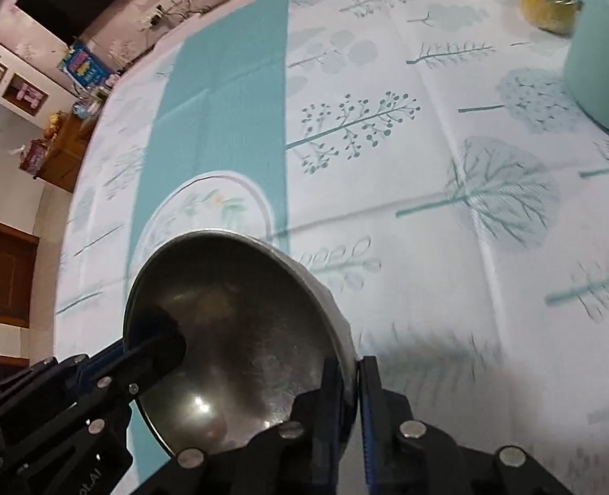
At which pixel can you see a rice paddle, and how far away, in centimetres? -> I can't see the rice paddle here.
Estimate how far from the lens the bowl at [241, 330] is. Reply in plain English. -> About 14.6 centimetres from the camera.
